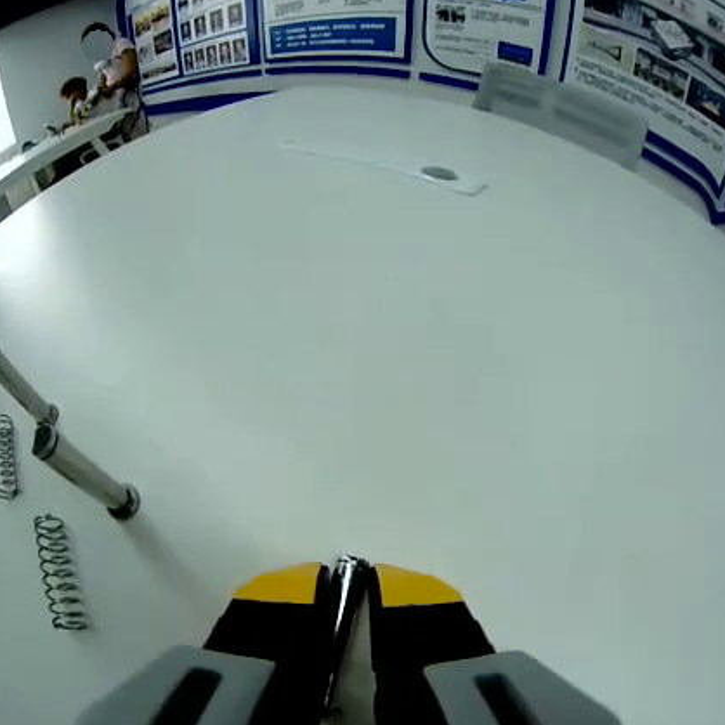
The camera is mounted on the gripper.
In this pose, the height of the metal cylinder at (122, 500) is 5.9 centimetres.
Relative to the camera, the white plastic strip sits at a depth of 32.0 centimetres.
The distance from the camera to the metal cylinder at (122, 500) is 12.4 centimetres.
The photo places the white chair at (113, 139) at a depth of 142.5 centimetres.
